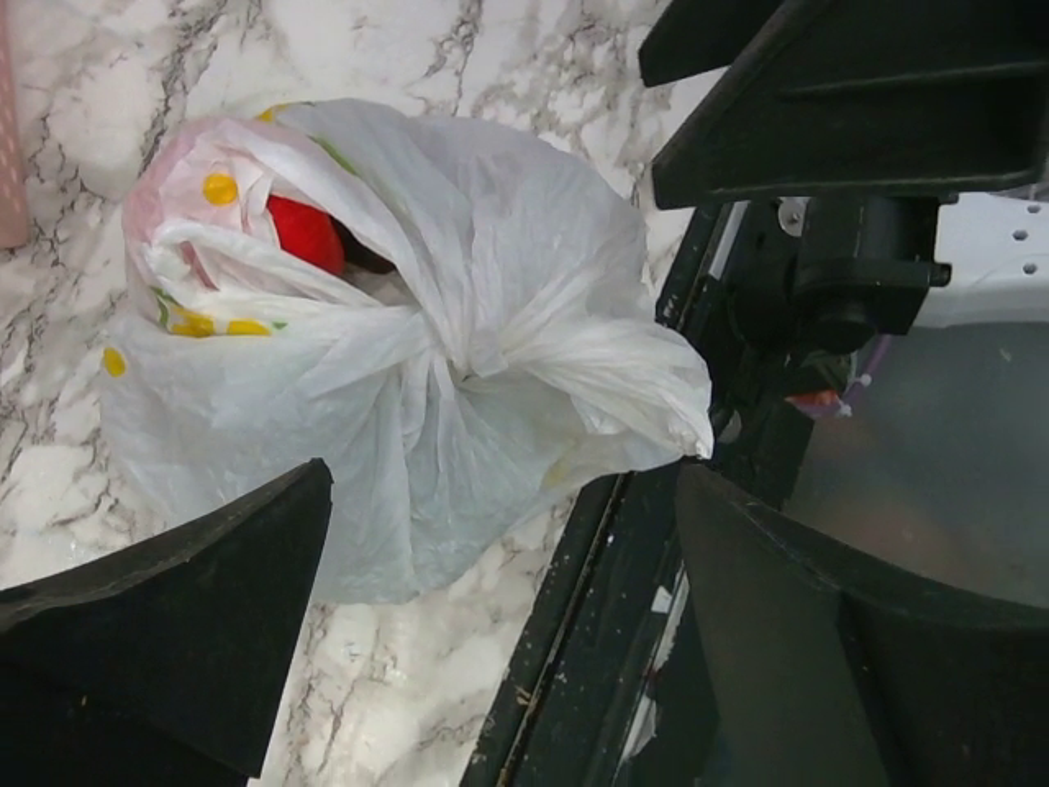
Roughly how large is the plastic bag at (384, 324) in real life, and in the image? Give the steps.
True size ≈ 24.4 cm
Edges: (110, 443), (639, 215)
Size in pixels = √((639 − 110)² + (443 − 215)²) = 576 px
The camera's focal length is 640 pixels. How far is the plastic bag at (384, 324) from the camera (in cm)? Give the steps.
Depth = focal length × true size / size in pixels = 640 × 24.4 / 576 = 27.1 cm
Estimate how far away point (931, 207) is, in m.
0.345
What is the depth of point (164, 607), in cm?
8.4
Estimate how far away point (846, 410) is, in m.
0.491
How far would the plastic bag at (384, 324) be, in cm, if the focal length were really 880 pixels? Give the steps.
Depth = focal length × true size / size in pixels = 880 × 24.4 / 576 = 37.3 cm
